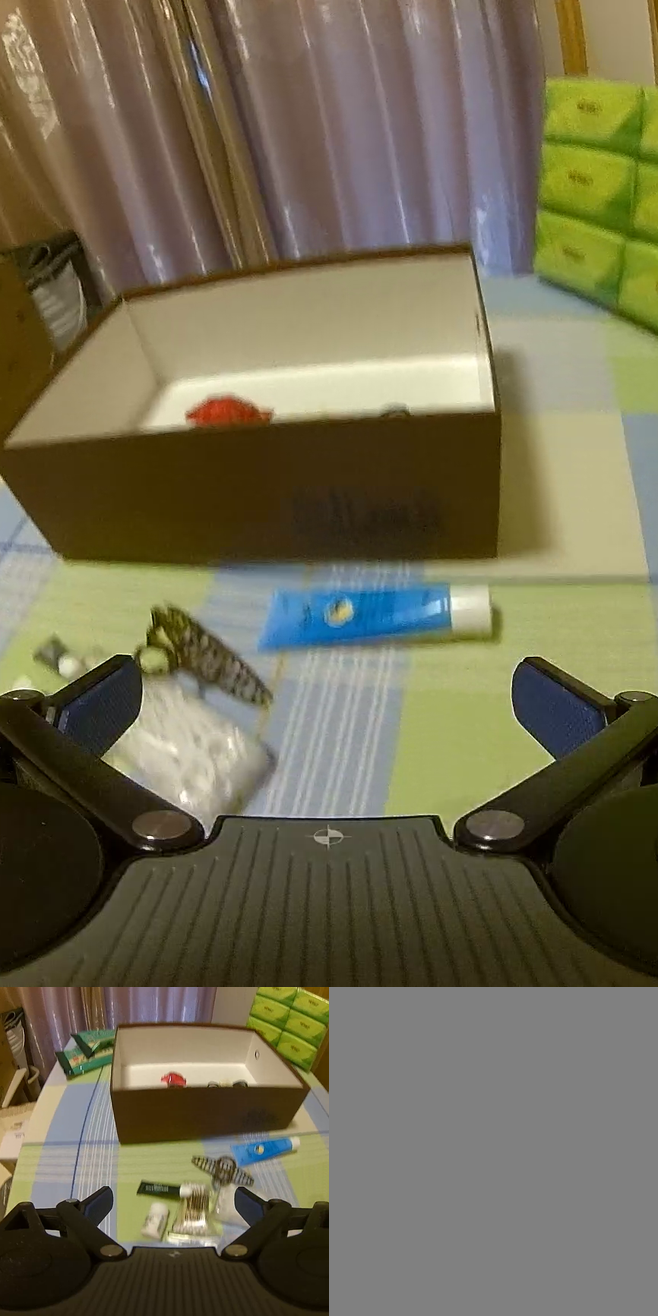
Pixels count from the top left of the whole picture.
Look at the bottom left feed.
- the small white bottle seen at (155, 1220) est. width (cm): 3
